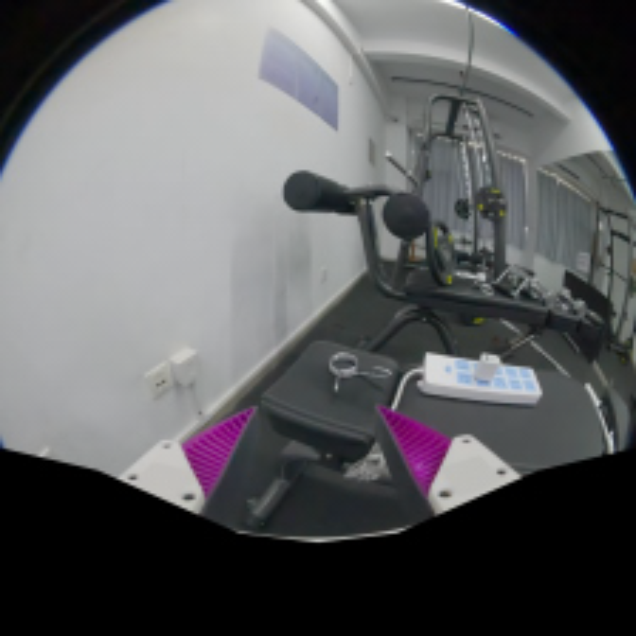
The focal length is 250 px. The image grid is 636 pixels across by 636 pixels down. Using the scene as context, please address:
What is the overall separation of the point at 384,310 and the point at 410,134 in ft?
10.345

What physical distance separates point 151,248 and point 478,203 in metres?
2.297

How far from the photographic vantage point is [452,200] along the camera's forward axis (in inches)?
135.87

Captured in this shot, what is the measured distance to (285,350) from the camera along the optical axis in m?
1.412

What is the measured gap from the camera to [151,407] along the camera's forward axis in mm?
611

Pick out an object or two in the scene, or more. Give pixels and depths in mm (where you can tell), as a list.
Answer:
- white power strip (447,387): 417 mm
- thin cable (404,390)
- white charger (486,370): 392 mm
- wall socket (157,379): 631 mm
- black padded bench (313,398): 440 mm

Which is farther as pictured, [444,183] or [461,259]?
[444,183]

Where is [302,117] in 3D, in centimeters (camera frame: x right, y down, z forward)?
(-8.7, -108.4, 102.0)

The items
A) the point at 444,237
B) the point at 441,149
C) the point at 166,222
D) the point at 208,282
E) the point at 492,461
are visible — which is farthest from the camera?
the point at 441,149

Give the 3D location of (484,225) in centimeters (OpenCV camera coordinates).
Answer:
(265.2, -146.3, 311.6)

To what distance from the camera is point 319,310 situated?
1806 millimetres

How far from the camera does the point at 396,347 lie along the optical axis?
62.65 inches

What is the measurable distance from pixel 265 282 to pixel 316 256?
58.3cm

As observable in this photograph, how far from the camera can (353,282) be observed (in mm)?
2540

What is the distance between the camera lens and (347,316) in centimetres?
195.1

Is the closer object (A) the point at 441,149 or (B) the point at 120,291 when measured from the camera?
(B) the point at 120,291

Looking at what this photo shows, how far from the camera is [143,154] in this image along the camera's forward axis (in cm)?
40.7

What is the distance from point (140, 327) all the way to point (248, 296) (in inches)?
20.51
